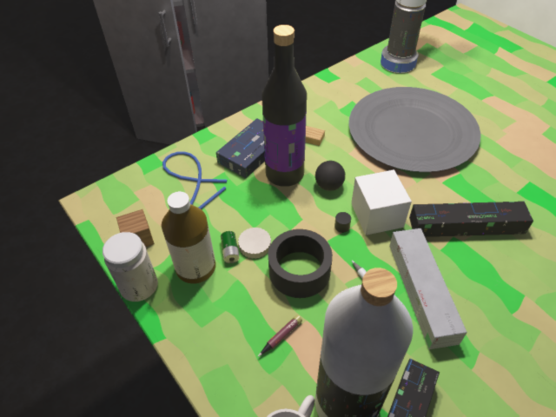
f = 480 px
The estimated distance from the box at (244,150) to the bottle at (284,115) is 0.18 m.
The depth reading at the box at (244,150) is 0.95 m.
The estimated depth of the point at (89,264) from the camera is 1.71 m.
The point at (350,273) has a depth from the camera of 0.80 m.
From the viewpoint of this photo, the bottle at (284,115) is 0.79 m away.
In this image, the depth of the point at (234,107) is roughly 2.13 m.
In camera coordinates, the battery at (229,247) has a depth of 0.80 m.
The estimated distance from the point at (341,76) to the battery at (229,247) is 0.57 m.
